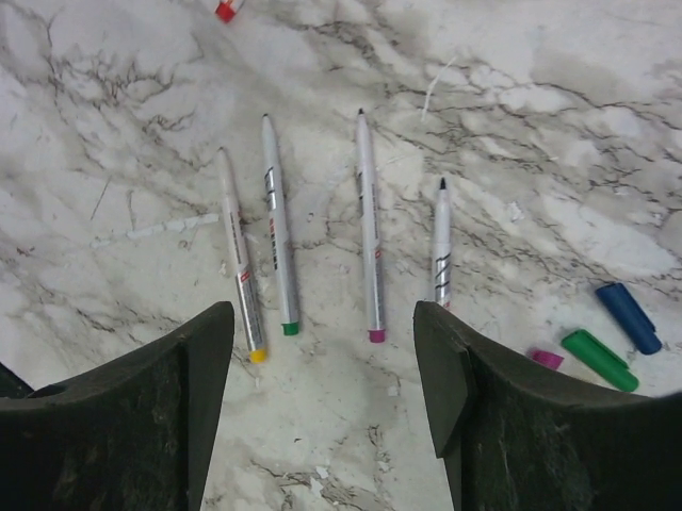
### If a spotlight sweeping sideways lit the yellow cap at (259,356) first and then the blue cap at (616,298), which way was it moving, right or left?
right

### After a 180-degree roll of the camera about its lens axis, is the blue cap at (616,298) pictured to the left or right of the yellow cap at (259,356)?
left

